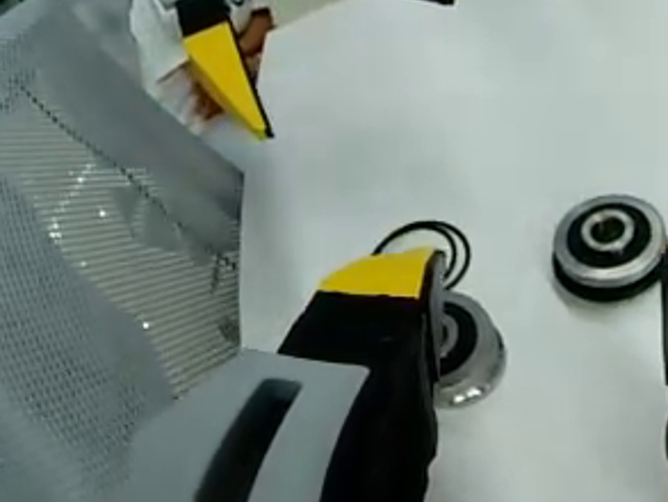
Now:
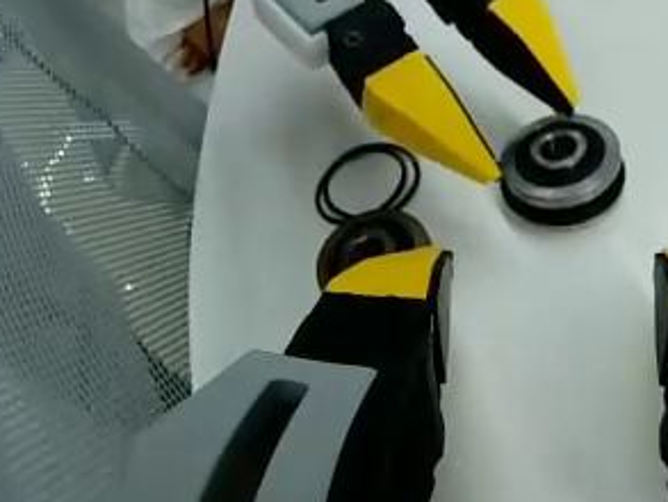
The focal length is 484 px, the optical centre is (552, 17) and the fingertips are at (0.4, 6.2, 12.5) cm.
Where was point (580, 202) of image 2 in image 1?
[629, 281]
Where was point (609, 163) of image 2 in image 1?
[655, 244]
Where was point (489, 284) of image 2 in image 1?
[543, 354]
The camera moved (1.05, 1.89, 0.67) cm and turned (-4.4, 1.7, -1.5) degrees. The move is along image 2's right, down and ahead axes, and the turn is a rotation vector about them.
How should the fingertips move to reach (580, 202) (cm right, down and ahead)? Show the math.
Same point in image 1: (629, 281)
Lens distortion: too large to triangulate
Depth by eye ~ 14.6 cm
Right of the camera ~ 0.9 cm
Down from the camera ~ 5.9 cm
Offset = (right, down, depth) - fingertips = (0.9, 5.9, 14.6) - (0.4, 6.2, 12.5) = (0.5, -0.3, 2.1) cm
Between the fingers? no
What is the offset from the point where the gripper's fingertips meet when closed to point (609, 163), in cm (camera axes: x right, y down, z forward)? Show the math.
Same point in image 1: (655, 244)
Lens distortion: too large to triangulate
Depth by eye ~ 15.4 cm
Right of the camera ~ 1.9 cm
Down from the camera ~ 4.8 cm
Offset = (right, down, depth) - fingertips = (1.9, 4.8, 15.4) - (0.4, 6.2, 12.5) = (1.5, -1.4, 2.9) cm
Between the fingers? no
